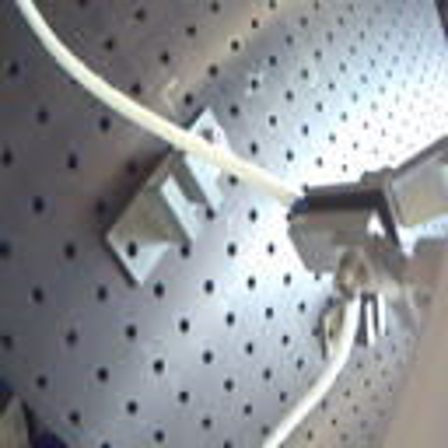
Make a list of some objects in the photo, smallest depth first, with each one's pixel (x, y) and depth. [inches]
- gray metal bracket: [162, 211]; 7.6 in
- gray metal bracket: [372, 306]; 11.9 in

